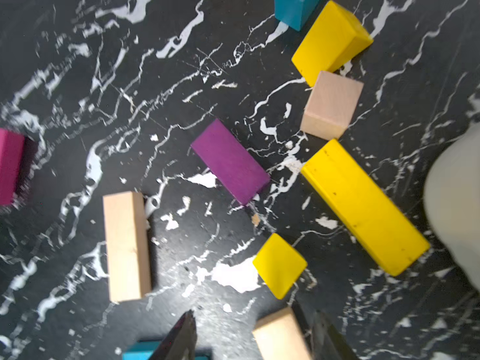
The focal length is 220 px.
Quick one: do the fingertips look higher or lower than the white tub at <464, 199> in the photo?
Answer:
lower
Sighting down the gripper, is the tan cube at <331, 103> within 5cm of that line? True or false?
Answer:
false
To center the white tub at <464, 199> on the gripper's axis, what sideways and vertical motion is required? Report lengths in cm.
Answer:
right by 10.8cm and up by 3.7cm
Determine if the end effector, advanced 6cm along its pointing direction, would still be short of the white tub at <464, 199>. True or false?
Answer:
false
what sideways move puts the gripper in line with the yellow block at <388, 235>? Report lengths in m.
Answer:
right by 0.086m
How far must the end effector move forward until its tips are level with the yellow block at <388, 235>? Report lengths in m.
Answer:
~0.055m
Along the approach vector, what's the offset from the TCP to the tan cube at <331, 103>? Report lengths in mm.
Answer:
~85mm
